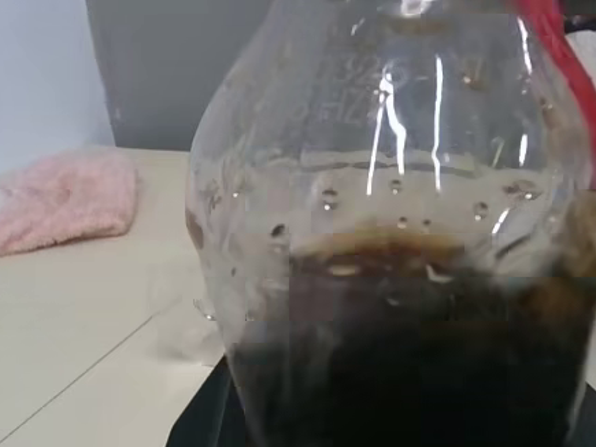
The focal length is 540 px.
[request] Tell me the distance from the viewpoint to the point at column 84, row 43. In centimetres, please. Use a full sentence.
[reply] The point at column 84, row 43 has a depth from the camera of 78.5 centimetres.
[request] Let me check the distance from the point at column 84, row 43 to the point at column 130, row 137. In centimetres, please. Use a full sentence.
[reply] The vector from the point at column 84, row 43 to the point at column 130, row 137 has a length of 14.0 centimetres.
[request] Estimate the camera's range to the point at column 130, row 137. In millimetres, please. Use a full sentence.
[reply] Relative to the camera, the point at column 130, row 137 sits at a depth of 826 millimetres.
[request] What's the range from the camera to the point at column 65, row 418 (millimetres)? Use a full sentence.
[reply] From the viewpoint of this photo, the point at column 65, row 418 is 262 millimetres away.
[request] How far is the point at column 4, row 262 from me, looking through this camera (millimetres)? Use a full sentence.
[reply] The depth of the point at column 4, row 262 is 438 millimetres.
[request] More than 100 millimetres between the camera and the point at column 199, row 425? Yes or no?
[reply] No.
